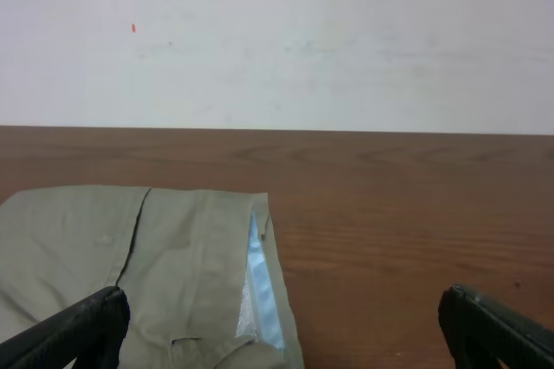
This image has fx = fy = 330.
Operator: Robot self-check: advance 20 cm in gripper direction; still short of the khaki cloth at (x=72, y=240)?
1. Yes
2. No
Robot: 2
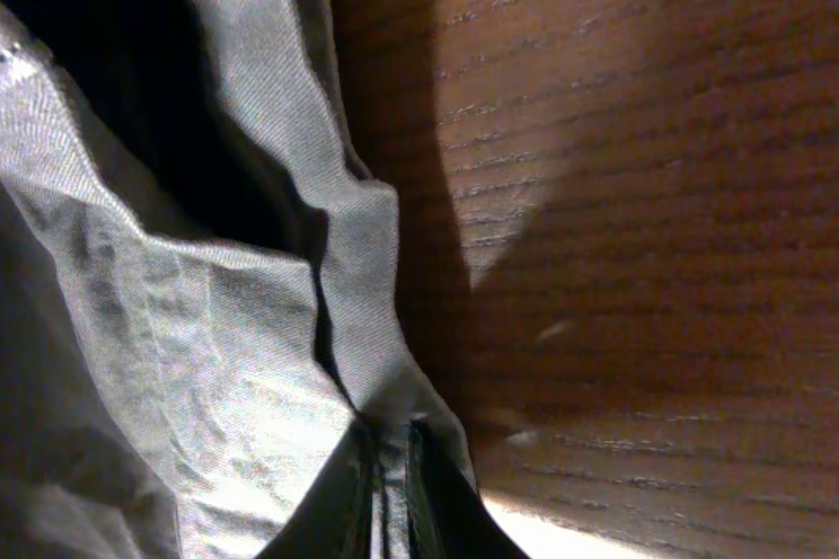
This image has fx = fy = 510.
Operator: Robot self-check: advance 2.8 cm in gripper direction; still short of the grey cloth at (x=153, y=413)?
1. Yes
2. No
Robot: 1
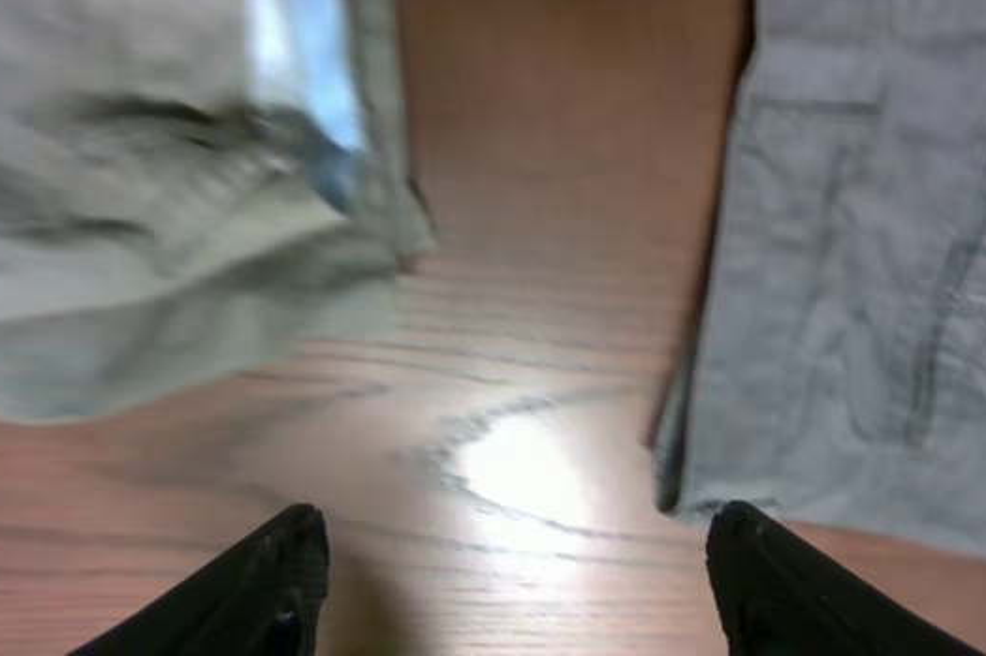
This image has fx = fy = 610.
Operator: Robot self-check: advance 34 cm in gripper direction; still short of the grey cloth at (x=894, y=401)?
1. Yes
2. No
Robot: 2
